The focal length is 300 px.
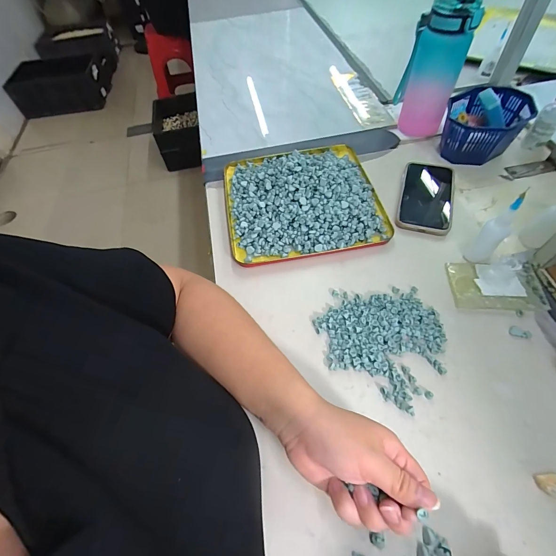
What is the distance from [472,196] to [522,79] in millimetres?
452

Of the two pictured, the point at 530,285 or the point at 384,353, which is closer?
the point at 384,353

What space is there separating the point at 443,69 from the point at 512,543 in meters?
0.690

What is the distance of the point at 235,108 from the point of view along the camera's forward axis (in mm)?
744

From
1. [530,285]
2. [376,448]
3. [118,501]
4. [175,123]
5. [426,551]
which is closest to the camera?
[118,501]

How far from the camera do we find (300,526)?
0.913 feet

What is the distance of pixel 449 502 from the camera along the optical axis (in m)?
0.282

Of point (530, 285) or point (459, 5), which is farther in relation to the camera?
point (459, 5)

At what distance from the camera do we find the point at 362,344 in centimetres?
36.2

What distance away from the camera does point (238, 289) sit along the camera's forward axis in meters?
0.426

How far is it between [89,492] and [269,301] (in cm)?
28.1

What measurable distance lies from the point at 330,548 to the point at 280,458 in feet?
0.266

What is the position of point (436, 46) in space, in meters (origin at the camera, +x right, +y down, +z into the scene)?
(0.269, -0.394, 0.519)

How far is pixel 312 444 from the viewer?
242 mm

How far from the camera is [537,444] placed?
30.2 cm

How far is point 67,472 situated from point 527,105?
79.2 centimetres

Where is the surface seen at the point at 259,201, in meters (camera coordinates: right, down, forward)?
(-0.029, -0.123, 0.490)

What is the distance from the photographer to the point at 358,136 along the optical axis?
0.622 m

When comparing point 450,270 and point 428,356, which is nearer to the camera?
point 428,356

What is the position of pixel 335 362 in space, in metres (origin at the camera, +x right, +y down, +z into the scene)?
(0.066, 0.098, 0.354)

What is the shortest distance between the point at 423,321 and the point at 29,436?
37.5 cm

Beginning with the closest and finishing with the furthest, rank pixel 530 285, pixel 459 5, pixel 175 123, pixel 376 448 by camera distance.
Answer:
pixel 376 448, pixel 530 285, pixel 459 5, pixel 175 123

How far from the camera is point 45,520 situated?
0.136 m
